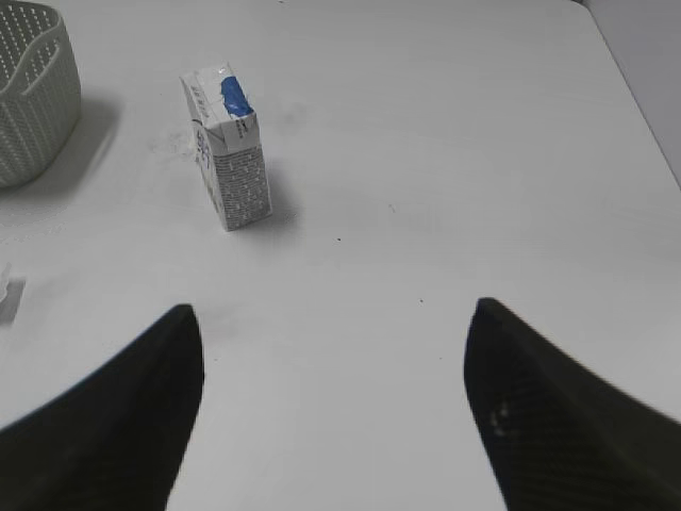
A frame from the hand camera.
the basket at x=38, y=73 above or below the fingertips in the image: above
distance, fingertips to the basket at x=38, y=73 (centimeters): 40.2
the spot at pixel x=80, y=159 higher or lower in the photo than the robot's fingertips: higher
